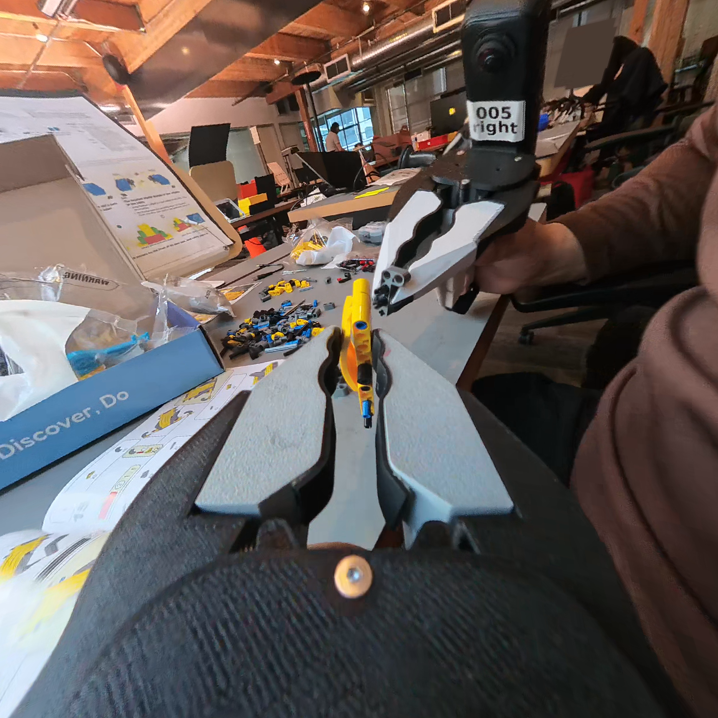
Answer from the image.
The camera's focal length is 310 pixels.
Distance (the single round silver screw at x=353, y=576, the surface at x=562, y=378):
132.6 cm
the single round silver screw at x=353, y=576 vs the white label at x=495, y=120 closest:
the single round silver screw
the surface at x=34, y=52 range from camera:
430.2 cm
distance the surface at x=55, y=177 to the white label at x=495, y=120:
59.5 cm
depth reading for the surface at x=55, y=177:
45.0 cm
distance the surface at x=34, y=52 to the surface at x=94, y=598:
752.5 cm
